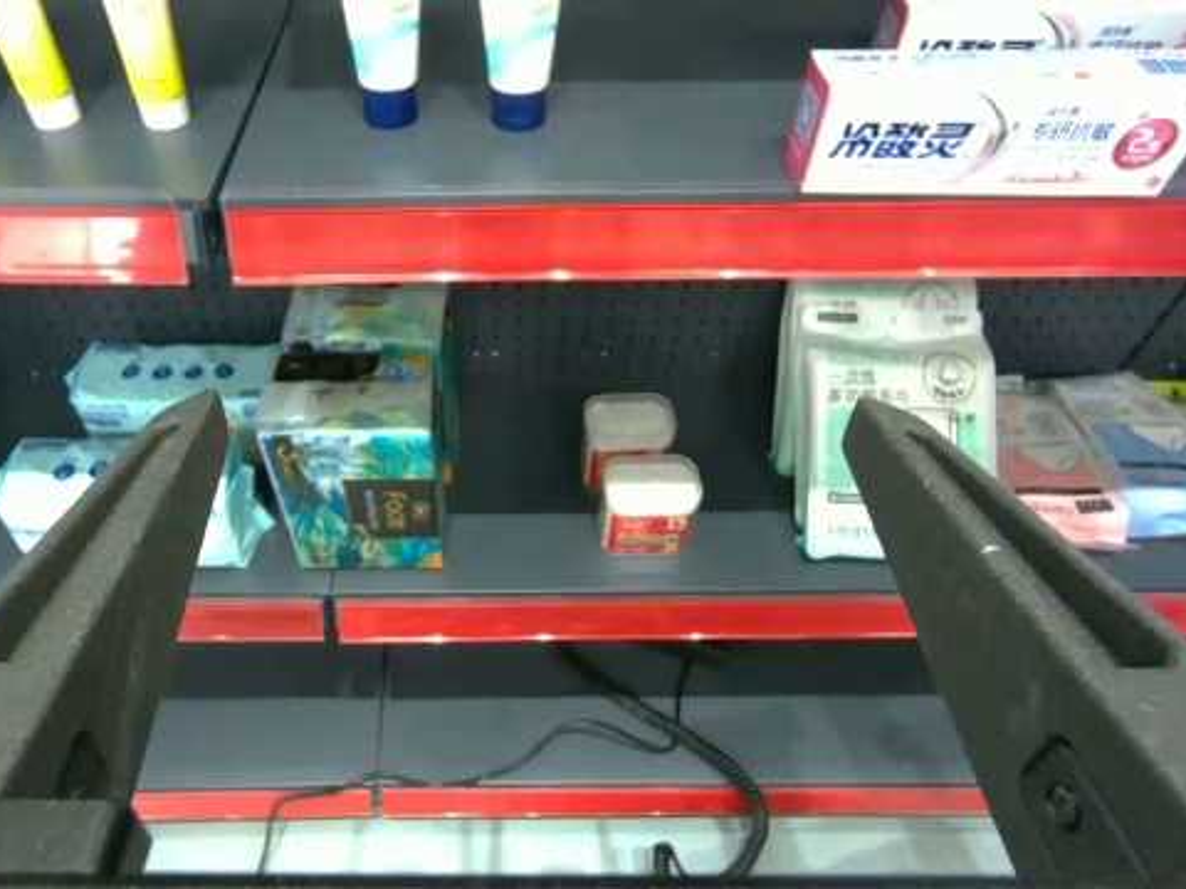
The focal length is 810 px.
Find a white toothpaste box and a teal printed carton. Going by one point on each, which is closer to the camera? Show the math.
White toothpaste box: at (1061, 124), depth ≈ 40.2 cm
Teal printed carton: at (342, 430), depth ≈ 59.4 cm
Comparison: 40.2 < 59.4
Closer: white toothpaste box
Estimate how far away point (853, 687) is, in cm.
103.7
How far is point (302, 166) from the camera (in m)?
0.444
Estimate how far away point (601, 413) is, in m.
0.754
